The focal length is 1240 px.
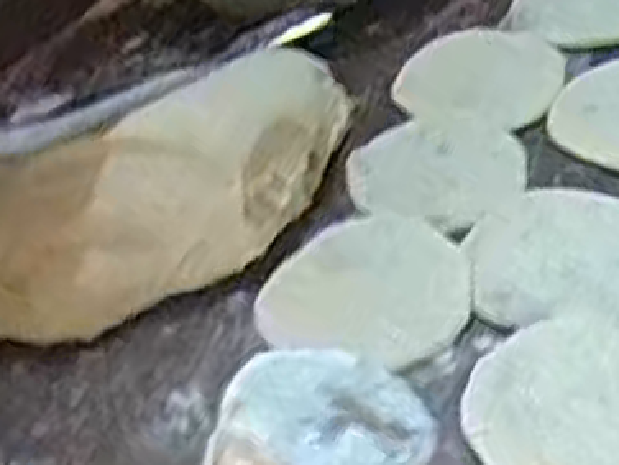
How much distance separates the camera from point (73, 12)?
0.973 m

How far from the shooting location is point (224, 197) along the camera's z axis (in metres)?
0.678

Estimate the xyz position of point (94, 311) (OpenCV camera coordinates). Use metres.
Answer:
(-0.112, 0.042, 0.672)

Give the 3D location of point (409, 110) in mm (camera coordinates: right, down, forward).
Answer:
(64, -77, 790)

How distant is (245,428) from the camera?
0.224m

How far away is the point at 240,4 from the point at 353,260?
10.63 inches

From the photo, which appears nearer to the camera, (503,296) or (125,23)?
(503,296)

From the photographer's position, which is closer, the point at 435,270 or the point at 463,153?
the point at 435,270

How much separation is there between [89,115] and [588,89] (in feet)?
1.023

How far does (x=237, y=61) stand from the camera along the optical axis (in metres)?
0.774

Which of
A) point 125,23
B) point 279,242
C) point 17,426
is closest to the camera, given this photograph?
point 17,426

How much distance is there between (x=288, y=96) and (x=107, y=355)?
194 millimetres

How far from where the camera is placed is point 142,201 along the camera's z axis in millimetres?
673

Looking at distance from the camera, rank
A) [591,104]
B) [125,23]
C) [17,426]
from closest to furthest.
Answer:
[17,426] → [591,104] → [125,23]

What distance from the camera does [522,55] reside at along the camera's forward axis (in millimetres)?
822

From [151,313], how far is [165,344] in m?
0.024

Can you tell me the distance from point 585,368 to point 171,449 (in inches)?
7.95

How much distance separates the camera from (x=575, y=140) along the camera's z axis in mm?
752

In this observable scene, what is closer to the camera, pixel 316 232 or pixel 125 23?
pixel 316 232

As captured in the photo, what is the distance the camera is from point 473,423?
56.8cm

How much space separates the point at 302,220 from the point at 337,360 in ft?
1.567

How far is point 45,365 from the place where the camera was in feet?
2.178

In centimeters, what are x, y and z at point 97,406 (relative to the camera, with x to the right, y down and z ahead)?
(-10.4, 8.6, 63.2)
